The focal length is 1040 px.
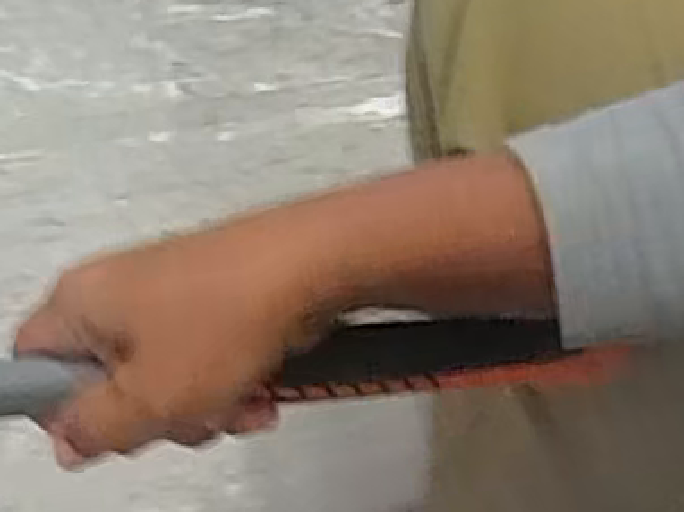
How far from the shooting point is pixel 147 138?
0.891m

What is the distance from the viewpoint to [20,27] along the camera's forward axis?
962 mm

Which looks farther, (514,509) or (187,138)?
(187,138)

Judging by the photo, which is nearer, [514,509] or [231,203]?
[514,509]

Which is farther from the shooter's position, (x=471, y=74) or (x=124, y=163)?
(x=124, y=163)

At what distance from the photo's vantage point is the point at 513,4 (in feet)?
1.515

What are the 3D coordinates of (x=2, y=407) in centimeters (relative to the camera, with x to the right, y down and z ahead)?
(-12.2, 5.5, 36.7)

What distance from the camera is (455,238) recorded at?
1.182 feet

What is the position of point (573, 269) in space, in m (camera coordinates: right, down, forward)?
(0.078, 0.004, 0.367)

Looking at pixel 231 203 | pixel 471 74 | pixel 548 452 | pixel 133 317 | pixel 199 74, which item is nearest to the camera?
pixel 133 317

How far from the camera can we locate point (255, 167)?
2.920 ft

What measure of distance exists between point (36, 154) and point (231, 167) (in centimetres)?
16.9

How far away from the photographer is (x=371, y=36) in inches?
39.83

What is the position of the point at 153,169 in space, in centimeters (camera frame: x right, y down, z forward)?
(-16.0, -7.4, 86.8)

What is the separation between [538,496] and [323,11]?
0.599m

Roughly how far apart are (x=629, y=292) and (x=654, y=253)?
1.6cm

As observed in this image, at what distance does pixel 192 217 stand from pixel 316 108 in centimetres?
17.7

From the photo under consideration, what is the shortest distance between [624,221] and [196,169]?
56.3 cm

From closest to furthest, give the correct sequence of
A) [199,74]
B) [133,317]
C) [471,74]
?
[133,317], [471,74], [199,74]

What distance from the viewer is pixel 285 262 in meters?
0.352

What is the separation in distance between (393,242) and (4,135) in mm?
614

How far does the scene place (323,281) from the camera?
14.00 inches

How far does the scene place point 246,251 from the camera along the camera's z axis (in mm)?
351
